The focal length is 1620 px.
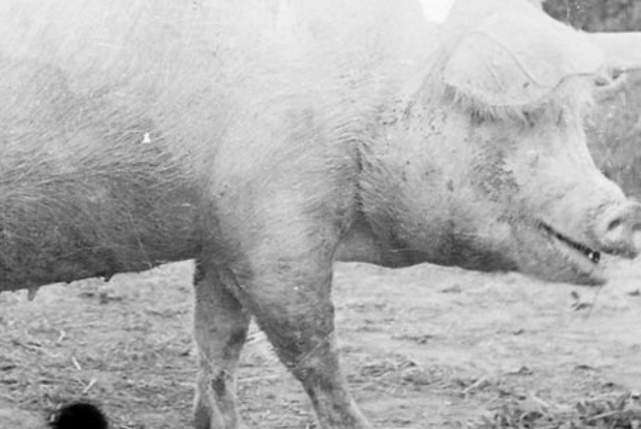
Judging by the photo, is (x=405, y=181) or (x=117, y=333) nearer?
(x=405, y=181)

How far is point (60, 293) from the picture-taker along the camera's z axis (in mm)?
4814

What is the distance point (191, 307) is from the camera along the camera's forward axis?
476 cm

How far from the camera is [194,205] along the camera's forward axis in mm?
3776

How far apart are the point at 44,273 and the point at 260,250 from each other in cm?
54

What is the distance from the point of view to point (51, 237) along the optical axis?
3.79 m

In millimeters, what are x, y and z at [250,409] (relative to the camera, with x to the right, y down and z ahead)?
(-181, 505, 4216)

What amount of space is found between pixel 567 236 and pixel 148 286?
1.49 meters

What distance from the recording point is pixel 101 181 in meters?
3.72

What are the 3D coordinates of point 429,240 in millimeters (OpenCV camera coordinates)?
(263, 63, 3924)

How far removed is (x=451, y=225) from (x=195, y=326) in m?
0.72

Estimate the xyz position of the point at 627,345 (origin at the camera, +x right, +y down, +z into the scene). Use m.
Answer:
(0.86, 0.37, 4.63)

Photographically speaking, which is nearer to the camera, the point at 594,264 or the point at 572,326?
the point at 594,264

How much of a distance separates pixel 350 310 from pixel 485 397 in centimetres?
51

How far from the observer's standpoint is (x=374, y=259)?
4.00 m

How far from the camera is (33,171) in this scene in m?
3.68

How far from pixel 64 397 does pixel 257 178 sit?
0.97 metres

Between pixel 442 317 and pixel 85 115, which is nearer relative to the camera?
pixel 85 115

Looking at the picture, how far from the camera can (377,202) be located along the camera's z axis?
3.85 metres

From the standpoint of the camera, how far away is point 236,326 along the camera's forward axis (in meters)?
4.08

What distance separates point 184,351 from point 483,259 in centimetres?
100
